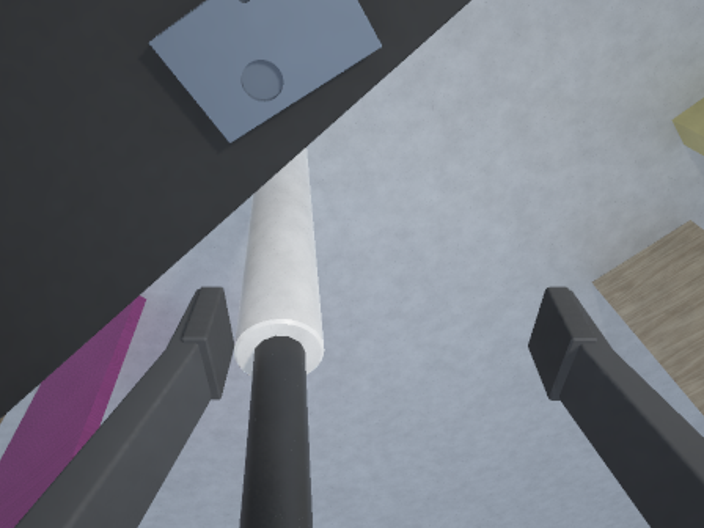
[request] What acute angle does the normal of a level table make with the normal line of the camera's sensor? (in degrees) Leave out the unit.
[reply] 38
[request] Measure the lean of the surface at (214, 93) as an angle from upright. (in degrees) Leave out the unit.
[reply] 90
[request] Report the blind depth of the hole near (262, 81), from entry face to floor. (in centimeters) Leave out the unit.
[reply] 0.6
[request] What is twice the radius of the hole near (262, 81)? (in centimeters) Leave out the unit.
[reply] 2.9
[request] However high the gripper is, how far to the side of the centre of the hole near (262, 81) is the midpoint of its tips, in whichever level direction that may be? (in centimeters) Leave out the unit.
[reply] 4.4
